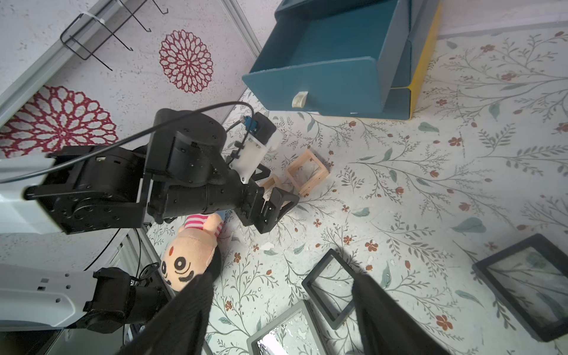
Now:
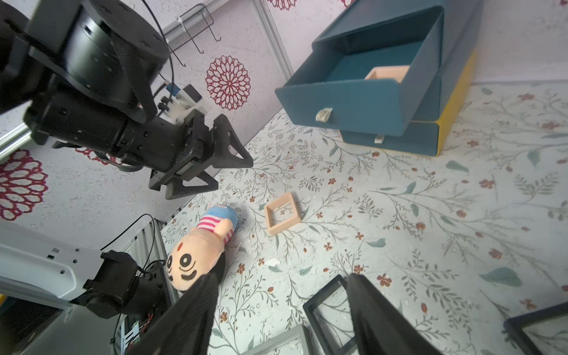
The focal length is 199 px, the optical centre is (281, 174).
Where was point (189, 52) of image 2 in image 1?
[133, 31]
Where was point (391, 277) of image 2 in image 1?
[377, 242]
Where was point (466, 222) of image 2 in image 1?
[438, 180]
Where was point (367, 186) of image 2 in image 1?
[347, 158]
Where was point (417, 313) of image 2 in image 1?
[402, 269]
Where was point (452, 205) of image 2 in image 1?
[426, 166]
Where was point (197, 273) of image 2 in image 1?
[194, 273]
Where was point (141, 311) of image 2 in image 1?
[146, 316]
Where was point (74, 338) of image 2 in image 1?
[82, 354]
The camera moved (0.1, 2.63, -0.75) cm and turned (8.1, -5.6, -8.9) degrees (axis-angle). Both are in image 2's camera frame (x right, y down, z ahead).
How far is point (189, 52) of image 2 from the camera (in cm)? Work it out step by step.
In image 1: (133, 31)
Lens distortion: small, but non-square pixels can throw off triangulation
Depth by eye: about 62.5 cm
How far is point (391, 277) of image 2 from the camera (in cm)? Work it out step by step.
In image 1: (377, 242)
Lens distortion: small, but non-square pixels can throw off triangulation
Depth by eye: about 27.4 cm
